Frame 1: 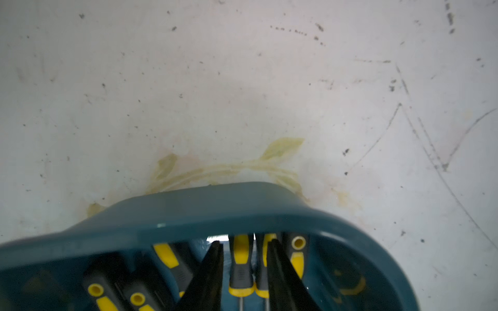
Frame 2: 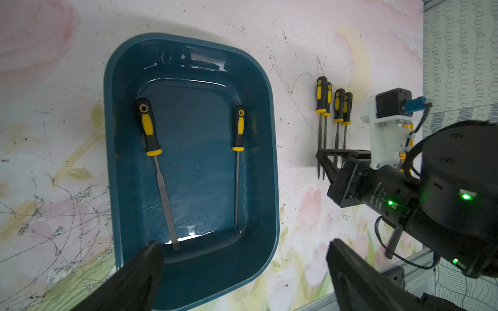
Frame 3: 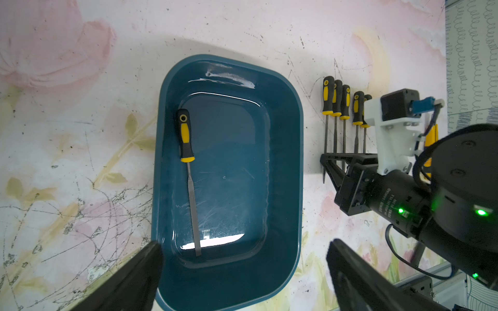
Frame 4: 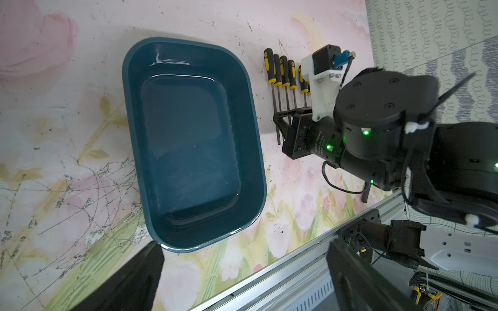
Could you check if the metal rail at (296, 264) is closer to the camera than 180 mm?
No
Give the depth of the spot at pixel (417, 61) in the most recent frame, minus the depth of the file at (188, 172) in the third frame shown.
360 mm
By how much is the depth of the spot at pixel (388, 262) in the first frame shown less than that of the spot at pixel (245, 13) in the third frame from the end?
219 mm
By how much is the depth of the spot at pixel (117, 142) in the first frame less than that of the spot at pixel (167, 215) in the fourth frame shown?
147 mm
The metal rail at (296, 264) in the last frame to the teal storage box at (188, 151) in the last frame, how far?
316 mm
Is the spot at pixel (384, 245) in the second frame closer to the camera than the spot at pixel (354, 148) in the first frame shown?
No
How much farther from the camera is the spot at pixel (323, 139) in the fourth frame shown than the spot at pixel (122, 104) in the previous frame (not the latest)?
42 mm
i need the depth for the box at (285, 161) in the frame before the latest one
241 mm
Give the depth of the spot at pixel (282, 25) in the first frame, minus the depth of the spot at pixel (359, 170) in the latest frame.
-108 mm
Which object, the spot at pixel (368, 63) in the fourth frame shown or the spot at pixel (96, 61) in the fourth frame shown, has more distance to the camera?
The spot at pixel (368, 63) in the fourth frame shown
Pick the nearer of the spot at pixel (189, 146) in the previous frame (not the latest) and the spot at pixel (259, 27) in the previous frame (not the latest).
The spot at pixel (189, 146) in the previous frame (not the latest)
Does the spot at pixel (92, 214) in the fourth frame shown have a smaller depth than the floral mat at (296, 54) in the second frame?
Yes
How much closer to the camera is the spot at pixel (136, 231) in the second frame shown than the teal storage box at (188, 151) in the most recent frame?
87 mm
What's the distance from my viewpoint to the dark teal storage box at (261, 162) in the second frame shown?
238 mm
